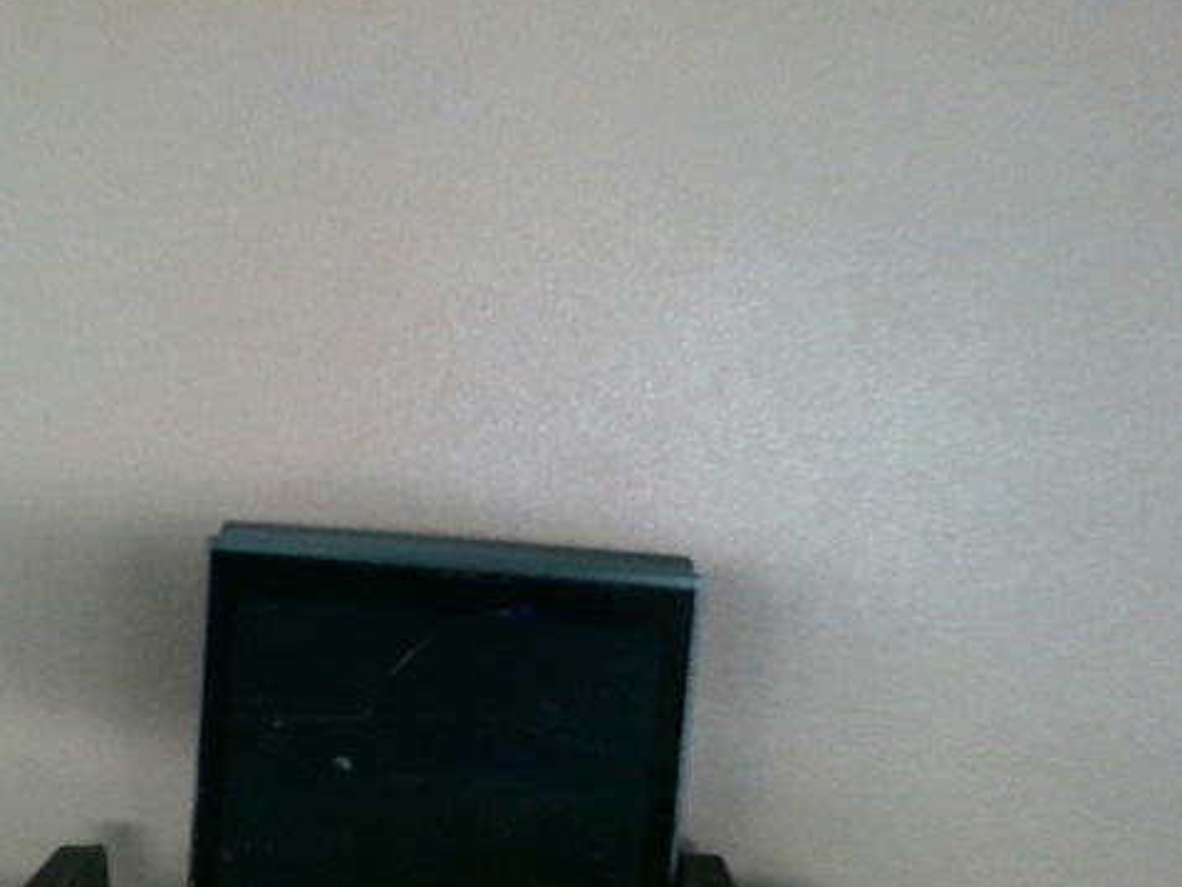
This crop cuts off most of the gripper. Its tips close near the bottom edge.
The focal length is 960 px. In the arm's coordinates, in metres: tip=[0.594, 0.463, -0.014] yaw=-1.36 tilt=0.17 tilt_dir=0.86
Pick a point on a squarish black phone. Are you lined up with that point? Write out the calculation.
Squarish black phone: at (439, 799)
Where the gripper would land: (399, 873)
Gap right in the picture ≈ 0.010 m
Gap up in the picture ≈ 0.020 m
Picture right, in the arm's axes = (cos(yaw), sin(yaw)) = (cos(-1.36), sin(-1.36)) = (0.209, -0.978)
Picture up, in the arm's axes = (-sin(yaw), cos(yaw)) = (0.978, 0.209)
Move = gap right · picture right + gap up · picture up = 0.010 · (0.209, -0.978) + 0.020 · (0.978, 0.209) = (0.022, -0.006) m
Goal = tip + move = (0.594, 0.463) + (0.022, -0.006) = (0.616, 0.457) m
Distance to move = √(0.022² + (-0.006)²) = 0.023 m
Lined up (within 0.02 m)? 0.023 ≥ 0.02, so no
